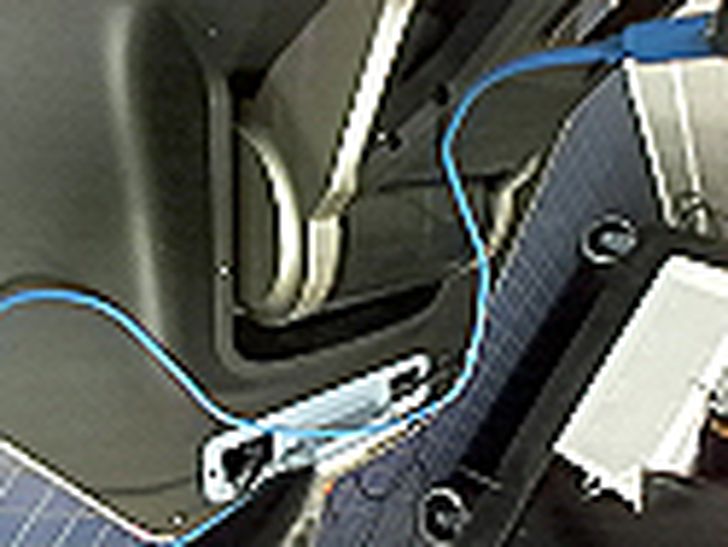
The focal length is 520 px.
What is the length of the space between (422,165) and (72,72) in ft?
0.585

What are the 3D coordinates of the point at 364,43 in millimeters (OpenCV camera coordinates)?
(0, -98, 225)

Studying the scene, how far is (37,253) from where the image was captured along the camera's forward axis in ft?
0.888

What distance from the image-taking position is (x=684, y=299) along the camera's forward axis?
115.6cm

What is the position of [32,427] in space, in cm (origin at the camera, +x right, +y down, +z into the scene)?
(-17.7, 8.3, 28.3)

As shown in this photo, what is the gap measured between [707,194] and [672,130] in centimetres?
26.3

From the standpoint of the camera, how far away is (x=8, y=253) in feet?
0.860

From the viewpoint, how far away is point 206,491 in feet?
1.188

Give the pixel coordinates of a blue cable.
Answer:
(457, 189)

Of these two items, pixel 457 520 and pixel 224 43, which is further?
pixel 457 520

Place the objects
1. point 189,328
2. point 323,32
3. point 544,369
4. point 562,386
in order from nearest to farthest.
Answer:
1. point 323,32
2. point 189,328
3. point 562,386
4. point 544,369

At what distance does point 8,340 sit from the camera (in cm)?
26.8

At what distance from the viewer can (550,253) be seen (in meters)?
1.332

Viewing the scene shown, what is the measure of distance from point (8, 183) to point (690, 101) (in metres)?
1.413

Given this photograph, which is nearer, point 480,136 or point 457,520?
point 480,136

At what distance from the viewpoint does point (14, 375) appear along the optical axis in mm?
273

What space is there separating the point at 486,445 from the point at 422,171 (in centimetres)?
132.5

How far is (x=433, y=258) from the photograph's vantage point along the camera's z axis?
0.338 metres
